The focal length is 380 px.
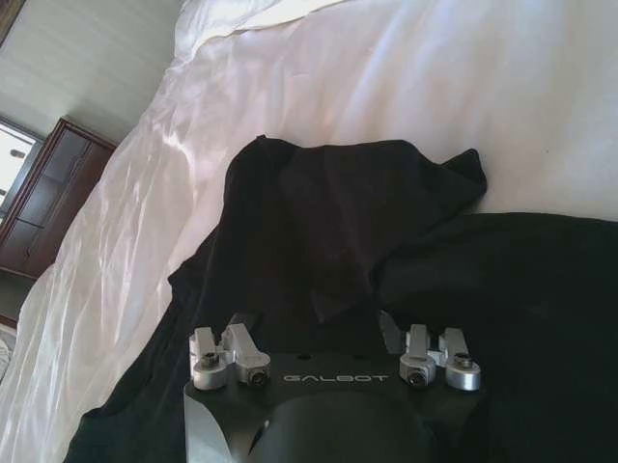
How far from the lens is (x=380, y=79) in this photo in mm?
269

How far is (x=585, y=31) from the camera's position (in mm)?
176

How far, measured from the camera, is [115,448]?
327 millimetres

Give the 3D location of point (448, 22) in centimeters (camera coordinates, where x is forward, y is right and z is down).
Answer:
(24.3, 9.3, -13.8)

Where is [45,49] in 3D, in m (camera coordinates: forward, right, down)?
(2.710, -1.875, -1.339)

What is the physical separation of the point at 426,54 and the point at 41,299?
1.408 metres

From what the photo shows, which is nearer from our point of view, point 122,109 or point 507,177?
point 507,177

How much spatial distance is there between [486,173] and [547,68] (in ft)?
0.198

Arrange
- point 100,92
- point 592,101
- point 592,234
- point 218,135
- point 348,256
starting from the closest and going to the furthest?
point 592,234 → point 592,101 → point 348,256 → point 218,135 → point 100,92

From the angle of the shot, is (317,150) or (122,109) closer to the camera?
(317,150)

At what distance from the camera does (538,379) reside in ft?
0.441

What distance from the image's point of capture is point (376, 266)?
19.9 centimetres

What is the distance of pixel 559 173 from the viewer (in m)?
0.159

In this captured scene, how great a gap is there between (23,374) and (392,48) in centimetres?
103.5

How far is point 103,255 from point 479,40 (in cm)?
73.2

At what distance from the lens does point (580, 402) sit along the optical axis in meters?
0.124

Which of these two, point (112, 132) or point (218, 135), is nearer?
point (218, 135)

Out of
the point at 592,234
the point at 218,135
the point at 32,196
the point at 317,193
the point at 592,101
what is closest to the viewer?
the point at 592,234

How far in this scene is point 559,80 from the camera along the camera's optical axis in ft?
0.585

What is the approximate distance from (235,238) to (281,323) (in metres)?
0.104

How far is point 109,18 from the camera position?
282.2 centimetres

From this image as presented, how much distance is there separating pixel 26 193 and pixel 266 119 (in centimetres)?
283.9

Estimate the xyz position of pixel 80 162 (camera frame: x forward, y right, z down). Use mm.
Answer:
(2621, -1569, -503)
